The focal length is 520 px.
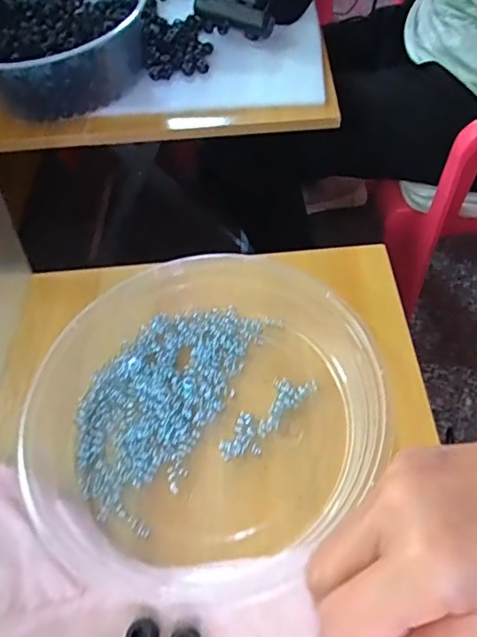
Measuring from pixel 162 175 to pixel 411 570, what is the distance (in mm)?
803

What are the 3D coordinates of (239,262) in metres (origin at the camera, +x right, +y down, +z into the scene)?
(0.001, -0.039, 0.354)

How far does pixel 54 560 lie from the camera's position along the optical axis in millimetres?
293

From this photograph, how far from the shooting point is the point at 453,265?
1.032 meters

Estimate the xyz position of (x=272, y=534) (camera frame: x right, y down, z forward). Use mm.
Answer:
(19, 116, 293)

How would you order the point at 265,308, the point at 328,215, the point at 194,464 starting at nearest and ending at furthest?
the point at 194,464 < the point at 265,308 < the point at 328,215

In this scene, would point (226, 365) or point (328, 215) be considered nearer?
point (226, 365)

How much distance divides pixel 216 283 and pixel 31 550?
191 millimetres

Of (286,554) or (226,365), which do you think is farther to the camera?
(226,365)

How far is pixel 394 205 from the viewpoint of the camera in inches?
29.09

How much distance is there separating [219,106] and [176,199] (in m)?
0.331

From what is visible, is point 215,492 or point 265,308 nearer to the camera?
point 215,492

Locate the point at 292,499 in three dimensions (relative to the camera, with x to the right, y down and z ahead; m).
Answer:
(0.031, 0.103, 0.305)

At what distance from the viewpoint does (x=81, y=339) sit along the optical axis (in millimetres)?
358

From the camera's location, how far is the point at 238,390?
1.116 feet

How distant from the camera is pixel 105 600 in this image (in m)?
0.281

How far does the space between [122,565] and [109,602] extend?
17 millimetres

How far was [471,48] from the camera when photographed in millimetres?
580

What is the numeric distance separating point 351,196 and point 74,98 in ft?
2.276

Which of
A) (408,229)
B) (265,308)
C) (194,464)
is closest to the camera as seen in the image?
(194,464)

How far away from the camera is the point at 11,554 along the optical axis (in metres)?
0.299

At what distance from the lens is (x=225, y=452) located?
0.315m

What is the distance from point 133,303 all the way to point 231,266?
74 millimetres
